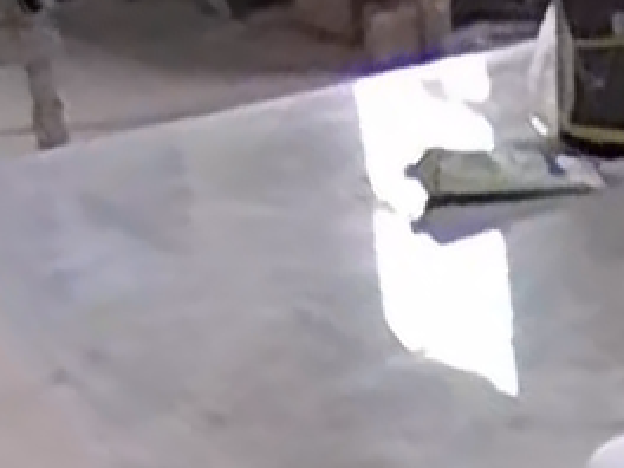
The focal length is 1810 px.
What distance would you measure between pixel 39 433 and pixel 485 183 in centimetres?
47.9

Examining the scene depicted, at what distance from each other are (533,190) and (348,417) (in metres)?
0.372

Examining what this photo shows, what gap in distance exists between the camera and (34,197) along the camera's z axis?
1375 millimetres

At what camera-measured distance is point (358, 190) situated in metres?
1.366

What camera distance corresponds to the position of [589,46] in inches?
50.54

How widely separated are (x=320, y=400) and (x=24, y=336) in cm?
21.5

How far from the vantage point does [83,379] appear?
1.084 m

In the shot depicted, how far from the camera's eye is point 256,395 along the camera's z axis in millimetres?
984

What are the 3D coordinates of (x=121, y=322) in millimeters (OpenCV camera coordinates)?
(-116, 54, 1119)

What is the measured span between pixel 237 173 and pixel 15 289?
10.05 inches

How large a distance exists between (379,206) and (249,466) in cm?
37.9

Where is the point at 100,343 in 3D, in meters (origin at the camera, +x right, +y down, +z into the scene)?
(-0.126, 0.066, 1.099)

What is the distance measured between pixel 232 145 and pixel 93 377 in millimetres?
365

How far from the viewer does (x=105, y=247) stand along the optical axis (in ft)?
3.899

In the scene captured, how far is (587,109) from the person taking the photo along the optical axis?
4.273 ft

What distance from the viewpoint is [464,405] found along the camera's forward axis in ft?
3.096

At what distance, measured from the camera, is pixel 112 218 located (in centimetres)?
121.7

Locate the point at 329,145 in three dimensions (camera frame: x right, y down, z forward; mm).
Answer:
(14, -70, 1432)
